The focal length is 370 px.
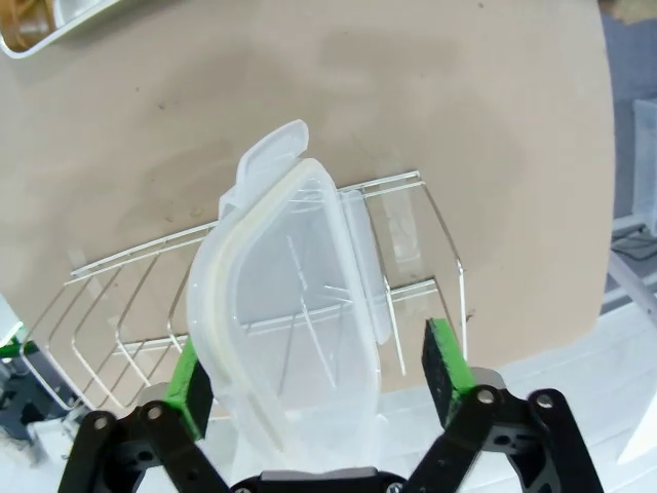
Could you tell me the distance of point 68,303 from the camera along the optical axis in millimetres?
297

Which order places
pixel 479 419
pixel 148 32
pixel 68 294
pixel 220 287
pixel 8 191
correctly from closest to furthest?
pixel 479 419, pixel 220 287, pixel 148 32, pixel 8 191, pixel 68 294

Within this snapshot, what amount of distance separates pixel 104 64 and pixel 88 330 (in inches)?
9.89

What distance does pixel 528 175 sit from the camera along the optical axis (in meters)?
0.232

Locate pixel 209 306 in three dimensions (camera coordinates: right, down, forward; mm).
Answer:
(-35, 15, 104)

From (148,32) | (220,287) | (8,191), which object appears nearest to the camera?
(220,287)

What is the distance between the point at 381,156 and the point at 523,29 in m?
0.129

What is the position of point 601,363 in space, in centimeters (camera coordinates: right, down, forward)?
(110.3, 44.3, 118.3)

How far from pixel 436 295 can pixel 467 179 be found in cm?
9.5

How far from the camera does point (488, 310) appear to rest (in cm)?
29.1

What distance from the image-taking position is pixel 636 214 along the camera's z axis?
1.167m

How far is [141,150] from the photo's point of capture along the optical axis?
0.227m

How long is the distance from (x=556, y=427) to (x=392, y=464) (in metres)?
1.317

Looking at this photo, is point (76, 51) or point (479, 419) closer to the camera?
point (479, 419)

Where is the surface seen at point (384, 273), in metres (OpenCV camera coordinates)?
(0.041, 0.015, 0.272)

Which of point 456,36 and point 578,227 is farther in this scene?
point 578,227

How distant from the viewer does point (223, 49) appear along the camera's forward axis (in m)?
0.196

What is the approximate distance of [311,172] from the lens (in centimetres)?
18.0

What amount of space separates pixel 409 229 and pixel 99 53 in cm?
24.9

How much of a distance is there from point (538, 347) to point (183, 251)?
0.328 m

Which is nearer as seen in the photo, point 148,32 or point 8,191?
point 148,32

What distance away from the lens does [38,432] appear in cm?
125.8

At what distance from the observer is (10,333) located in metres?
0.448
